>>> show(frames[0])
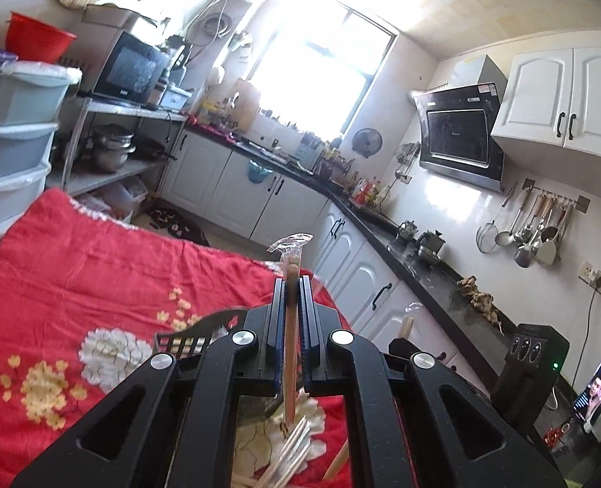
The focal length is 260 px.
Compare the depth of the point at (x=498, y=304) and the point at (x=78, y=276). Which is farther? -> the point at (x=498, y=304)
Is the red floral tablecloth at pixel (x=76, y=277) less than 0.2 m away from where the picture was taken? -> no
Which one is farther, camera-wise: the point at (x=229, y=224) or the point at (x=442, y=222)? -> the point at (x=229, y=224)
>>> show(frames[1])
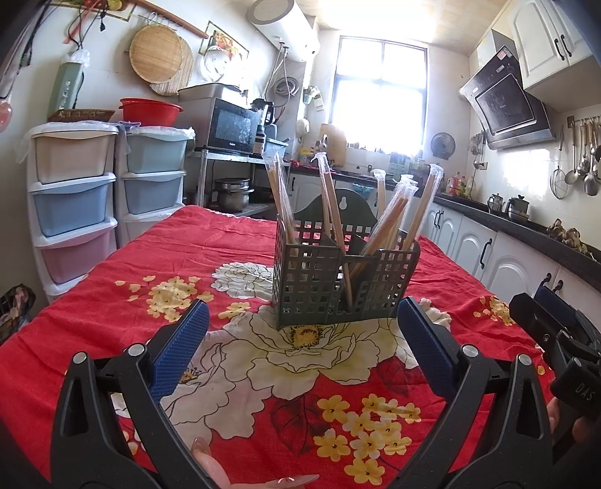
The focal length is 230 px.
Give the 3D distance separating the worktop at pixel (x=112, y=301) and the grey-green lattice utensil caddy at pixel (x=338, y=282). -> 0.290 m
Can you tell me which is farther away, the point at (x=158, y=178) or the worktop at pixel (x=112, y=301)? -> the point at (x=158, y=178)
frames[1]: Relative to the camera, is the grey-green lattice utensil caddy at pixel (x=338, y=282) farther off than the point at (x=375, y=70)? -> no
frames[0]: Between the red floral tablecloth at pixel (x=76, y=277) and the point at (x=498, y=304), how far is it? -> 1.458 m
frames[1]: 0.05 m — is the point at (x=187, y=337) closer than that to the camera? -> no
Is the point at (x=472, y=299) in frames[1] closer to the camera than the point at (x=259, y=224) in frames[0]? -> yes
